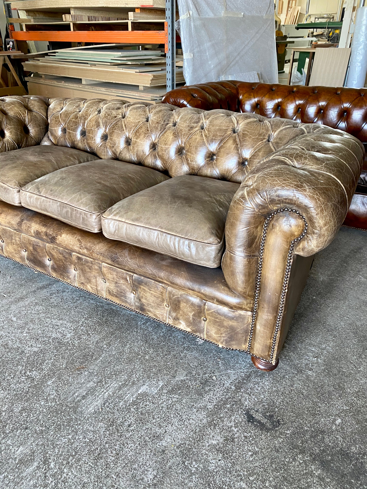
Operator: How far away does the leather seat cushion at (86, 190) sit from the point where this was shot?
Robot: around 7.1 ft
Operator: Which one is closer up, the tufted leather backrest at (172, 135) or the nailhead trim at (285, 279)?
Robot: the nailhead trim
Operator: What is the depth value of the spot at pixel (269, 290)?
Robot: around 6.0 ft
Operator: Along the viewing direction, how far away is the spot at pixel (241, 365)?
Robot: around 6.6 ft
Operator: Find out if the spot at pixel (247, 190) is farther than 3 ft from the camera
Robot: yes
